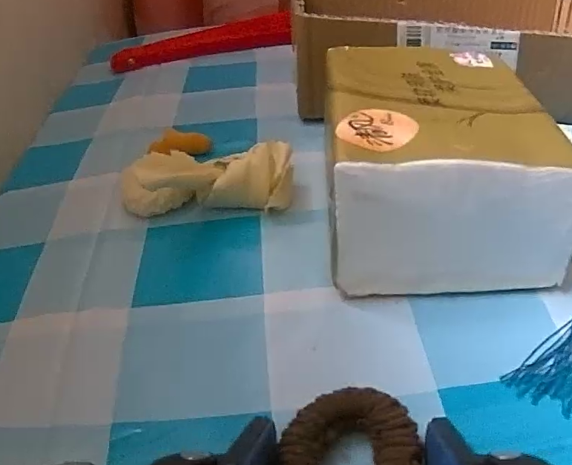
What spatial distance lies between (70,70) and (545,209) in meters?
0.42

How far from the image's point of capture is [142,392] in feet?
0.60

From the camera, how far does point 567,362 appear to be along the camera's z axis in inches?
6.96

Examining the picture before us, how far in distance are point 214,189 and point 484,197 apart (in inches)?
4.88

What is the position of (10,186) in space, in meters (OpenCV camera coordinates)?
(-0.172, -0.033, 0.314)

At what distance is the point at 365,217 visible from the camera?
0.19 meters

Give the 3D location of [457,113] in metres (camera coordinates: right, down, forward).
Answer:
(0.065, -0.047, 0.204)

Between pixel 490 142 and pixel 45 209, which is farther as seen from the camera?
pixel 45 209

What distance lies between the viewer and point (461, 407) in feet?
0.55

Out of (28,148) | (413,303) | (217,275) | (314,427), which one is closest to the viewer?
(314,427)

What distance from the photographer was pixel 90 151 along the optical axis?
1.102ft

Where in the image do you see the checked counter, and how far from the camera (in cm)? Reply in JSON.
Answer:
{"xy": [62, 284], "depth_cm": 23.4}

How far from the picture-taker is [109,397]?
182 mm

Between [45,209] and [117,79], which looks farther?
[117,79]

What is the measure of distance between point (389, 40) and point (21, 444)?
27.2 centimetres

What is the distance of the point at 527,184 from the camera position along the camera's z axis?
180 millimetres

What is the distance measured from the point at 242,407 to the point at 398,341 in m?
0.06

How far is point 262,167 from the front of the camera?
10.09 inches

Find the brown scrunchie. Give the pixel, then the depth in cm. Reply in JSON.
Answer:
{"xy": [352, 462], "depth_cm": 15.0}
